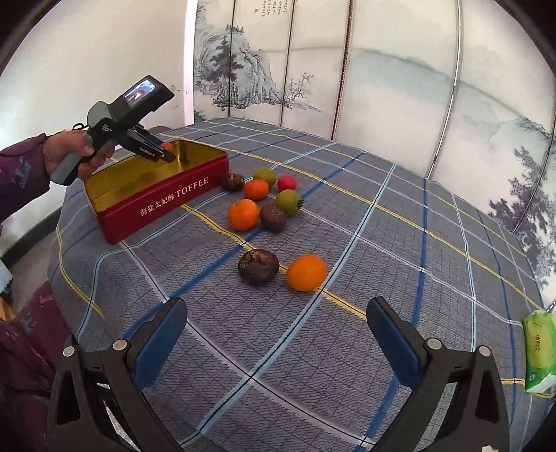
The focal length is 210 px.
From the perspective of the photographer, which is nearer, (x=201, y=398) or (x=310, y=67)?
(x=201, y=398)

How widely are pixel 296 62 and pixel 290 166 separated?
3.292ft

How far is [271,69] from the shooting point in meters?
1.08

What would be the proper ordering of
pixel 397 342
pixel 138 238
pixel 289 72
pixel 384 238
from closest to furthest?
1. pixel 397 342
2. pixel 138 238
3. pixel 384 238
4. pixel 289 72

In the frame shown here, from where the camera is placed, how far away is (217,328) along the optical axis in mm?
166

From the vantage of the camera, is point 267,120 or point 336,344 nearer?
point 336,344

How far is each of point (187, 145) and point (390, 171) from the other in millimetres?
506

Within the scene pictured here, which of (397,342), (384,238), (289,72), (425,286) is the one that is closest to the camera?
(397,342)

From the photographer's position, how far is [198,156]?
0.39m

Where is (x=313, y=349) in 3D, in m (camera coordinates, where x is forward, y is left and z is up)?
(0.159, -0.030, -0.094)

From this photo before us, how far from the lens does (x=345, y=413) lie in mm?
115

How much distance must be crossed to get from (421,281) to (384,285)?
0.203 ft

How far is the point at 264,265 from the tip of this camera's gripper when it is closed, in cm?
6.9

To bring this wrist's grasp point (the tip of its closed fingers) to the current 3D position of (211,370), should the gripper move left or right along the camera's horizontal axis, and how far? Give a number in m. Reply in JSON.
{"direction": "left", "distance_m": 0.052}

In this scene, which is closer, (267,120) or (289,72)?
(289,72)

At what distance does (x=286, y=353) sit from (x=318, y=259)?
90mm

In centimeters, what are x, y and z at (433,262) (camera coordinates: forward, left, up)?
(24.8, -22.7, -3.8)

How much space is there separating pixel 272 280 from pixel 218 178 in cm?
21.1

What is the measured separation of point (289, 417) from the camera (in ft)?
0.37

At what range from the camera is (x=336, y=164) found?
1.560 ft

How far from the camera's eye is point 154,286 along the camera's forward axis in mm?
186

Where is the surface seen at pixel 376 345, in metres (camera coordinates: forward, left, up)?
(0.161, -0.090, -0.099)

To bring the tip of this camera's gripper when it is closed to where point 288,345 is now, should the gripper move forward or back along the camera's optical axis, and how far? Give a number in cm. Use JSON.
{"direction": "forward", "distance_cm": 3.1}

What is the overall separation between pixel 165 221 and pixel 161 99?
6.85 inches

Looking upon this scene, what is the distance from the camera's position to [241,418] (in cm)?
11.0

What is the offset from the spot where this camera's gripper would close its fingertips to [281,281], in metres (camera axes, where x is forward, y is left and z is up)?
(0.083, -0.003, -0.008)

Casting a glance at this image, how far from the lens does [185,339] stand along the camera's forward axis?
153mm
